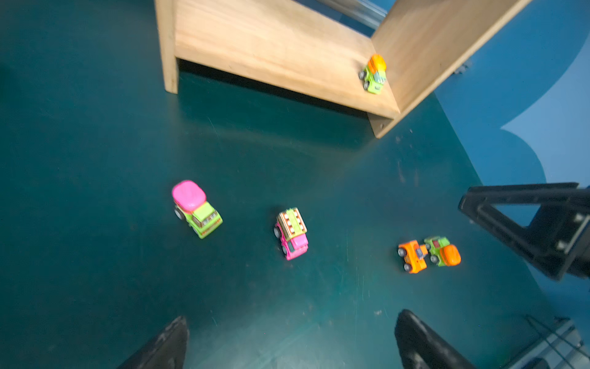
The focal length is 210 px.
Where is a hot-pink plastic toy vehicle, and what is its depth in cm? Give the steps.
Pixel: (289, 226)
Edges: (279, 239), (305, 227)
Apparent span = sqrt((305 - 279)^2 + (239 - 227)^2) = 29 px
Real span: about 3.6 cm
Distance from the camera = focal length * real span / apparent span = 210 * 3.6 / 29 = 26.1 cm
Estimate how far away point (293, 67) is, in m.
0.29
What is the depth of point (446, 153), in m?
0.56
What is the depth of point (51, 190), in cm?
18.6
